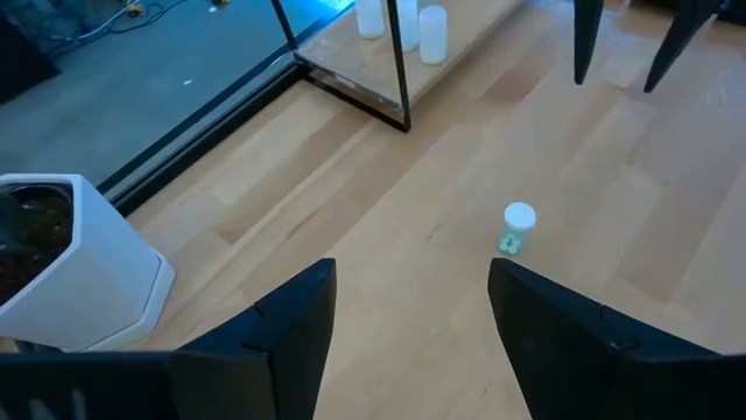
Relative to the gripper, where exactly is the white plant pot at (86, 308): left/right, above/below, ahead/behind, in millimetres? Return JSON. Count right and down and forward as positive.
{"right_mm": -259, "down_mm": 131, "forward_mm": 175}

Is the pale greenish medicine bottle at (519, 215) sitting left or right of the fingertips? Return JSON.
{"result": "right"}

Robot, how far forward along the gripper's axis is the pale greenish medicine bottle at (519, 215) from your fingertips, in millimetres? Return JSON.
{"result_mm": 215}

